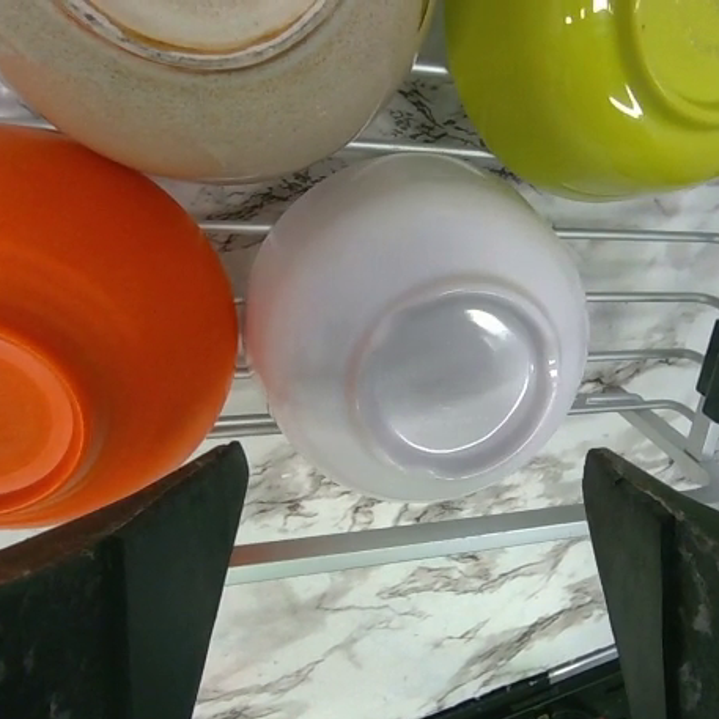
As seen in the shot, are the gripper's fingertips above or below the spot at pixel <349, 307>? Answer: below
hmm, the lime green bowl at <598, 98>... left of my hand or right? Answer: right
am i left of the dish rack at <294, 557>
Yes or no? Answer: no
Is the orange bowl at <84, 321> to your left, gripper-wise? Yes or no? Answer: yes
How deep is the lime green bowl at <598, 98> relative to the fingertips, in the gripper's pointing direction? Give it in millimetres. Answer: about 65 millimetres
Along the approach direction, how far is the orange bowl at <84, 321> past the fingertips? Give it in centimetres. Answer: about 1.6 centimetres
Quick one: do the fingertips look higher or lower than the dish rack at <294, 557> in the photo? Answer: higher
